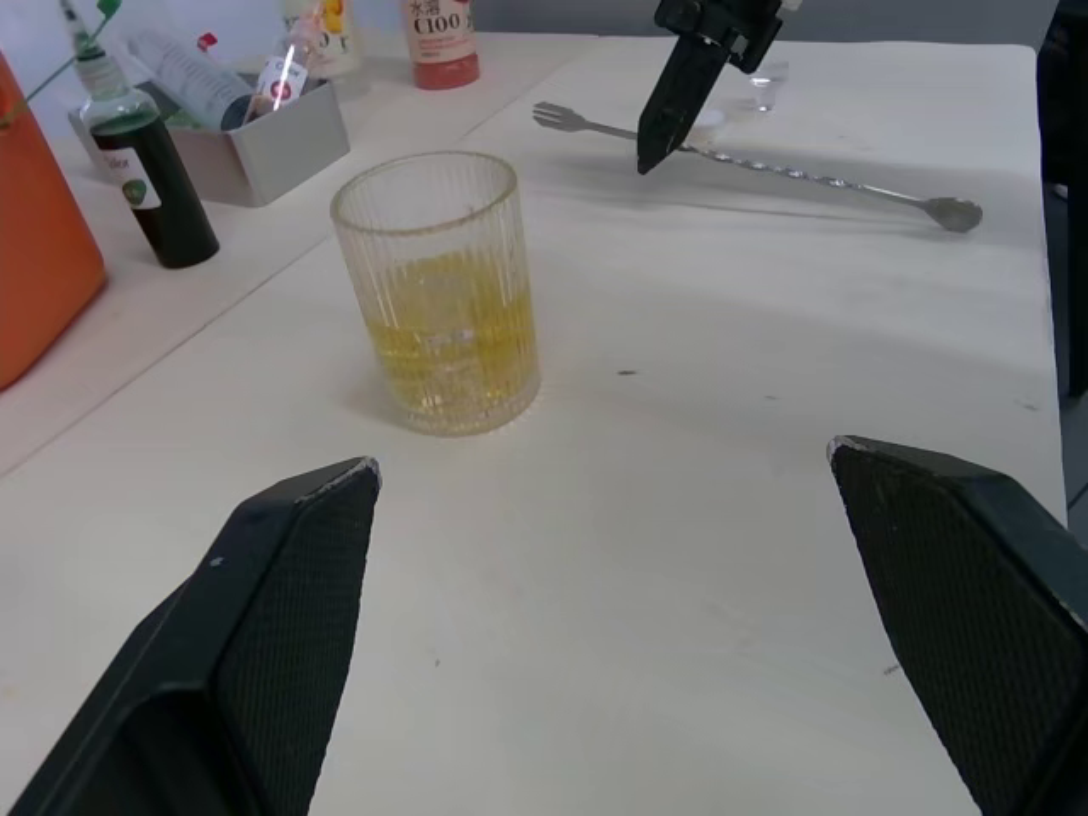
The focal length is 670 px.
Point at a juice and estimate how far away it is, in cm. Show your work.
Position in the image: (451, 322)
Opposite edges: (381, 360), (532, 327)
Apparent size = sqrt((532 - 381)**2 + (360 - 327)**2) = 155 px
Actual size ~ 6.1 cm
Depth = focal length * actual size / apparent size = 670 * 6.1 / 155 = 26.4 cm
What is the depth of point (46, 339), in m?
0.355
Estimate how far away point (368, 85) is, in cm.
62.1
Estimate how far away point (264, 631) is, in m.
0.064
